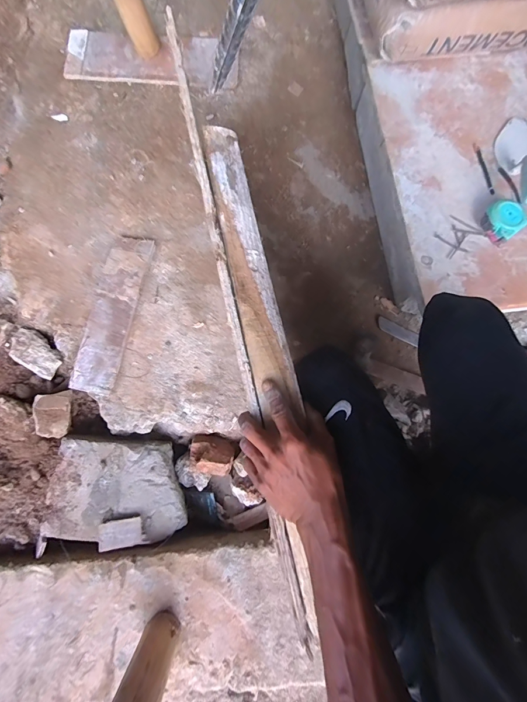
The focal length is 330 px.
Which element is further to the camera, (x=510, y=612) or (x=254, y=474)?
(x=254, y=474)

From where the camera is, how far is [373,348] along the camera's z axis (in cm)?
78.8

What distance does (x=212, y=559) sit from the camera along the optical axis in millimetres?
679

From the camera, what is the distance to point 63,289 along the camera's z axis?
789mm

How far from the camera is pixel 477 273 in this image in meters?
0.680

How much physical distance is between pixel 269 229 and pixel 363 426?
564 mm

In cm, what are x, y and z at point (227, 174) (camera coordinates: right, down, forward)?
(-5.4, -26.1, 46.0)

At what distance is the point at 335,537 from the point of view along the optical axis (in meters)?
0.354

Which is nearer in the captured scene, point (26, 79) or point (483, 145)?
point (483, 145)

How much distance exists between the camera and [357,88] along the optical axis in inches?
33.53

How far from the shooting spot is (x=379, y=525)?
43.4 centimetres

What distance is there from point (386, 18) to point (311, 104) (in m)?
0.254

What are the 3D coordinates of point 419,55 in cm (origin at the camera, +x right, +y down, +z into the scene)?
(35.4, -67.8, 70.9)

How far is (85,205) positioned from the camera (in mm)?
818

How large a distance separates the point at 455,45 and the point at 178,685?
1.427 meters

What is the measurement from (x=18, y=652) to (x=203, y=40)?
1.517 m

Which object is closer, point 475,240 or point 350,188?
point 475,240

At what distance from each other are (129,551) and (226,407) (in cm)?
34.4

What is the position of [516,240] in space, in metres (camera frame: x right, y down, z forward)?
(0.538, -0.239, 0.701)

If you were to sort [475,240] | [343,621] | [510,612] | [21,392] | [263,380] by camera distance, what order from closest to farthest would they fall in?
[510,612] → [343,621] → [263,380] → [475,240] → [21,392]

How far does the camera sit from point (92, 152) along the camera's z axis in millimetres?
834

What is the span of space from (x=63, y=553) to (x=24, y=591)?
0.097m

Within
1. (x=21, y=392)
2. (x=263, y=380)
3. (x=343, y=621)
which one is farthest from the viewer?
(x=21, y=392)
